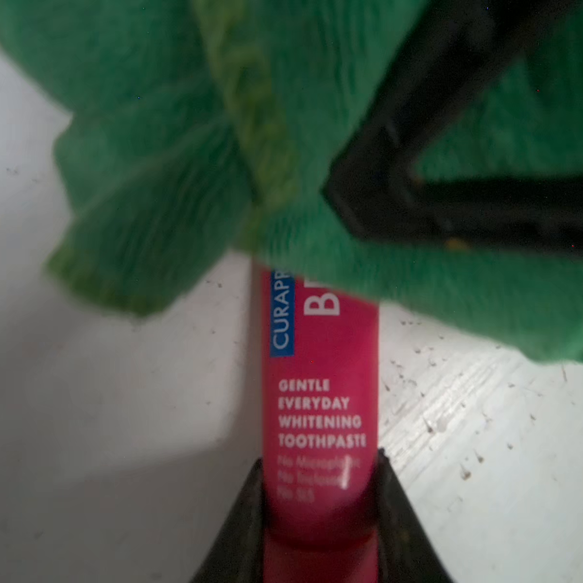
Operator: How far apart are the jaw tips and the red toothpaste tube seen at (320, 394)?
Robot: 28 mm
